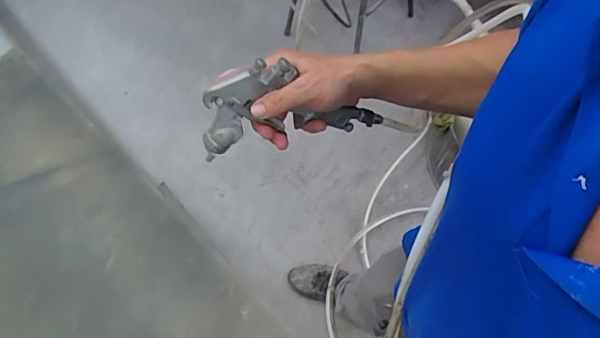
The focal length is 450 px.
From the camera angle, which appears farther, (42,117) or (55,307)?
(42,117)

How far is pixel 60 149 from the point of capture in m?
1.104

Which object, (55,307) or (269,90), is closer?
(269,90)

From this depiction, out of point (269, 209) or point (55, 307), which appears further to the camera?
point (269, 209)

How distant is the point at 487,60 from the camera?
450 mm

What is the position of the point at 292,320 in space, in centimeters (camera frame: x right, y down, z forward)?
(-2.0, 42.1, 126.5)

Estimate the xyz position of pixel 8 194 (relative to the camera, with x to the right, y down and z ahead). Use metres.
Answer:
(-0.613, 0.054, 0.954)

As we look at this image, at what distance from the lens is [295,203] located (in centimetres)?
147.2

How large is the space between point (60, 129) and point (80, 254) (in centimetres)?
37.1

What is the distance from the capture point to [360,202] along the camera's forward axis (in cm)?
144.4

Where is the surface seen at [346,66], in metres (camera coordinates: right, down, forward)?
(0.046, -0.103, 0.455)

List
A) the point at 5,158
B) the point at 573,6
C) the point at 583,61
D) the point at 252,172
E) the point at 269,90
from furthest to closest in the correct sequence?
the point at 252,172 → the point at 5,158 → the point at 269,90 → the point at 573,6 → the point at 583,61

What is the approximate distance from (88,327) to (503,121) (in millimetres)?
932

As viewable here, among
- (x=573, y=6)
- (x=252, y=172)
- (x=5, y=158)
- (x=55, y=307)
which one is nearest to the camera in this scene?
(x=573, y=6)

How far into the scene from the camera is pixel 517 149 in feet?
0.829

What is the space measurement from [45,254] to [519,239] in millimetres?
957

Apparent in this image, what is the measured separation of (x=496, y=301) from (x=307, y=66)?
277 mm

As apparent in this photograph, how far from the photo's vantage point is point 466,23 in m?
0.613

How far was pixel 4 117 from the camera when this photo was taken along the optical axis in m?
1.141

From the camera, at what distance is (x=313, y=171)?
149.9cm

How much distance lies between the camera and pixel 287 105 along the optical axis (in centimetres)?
44.0

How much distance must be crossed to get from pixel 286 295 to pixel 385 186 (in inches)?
18.35

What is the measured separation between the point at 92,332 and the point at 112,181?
315 mm
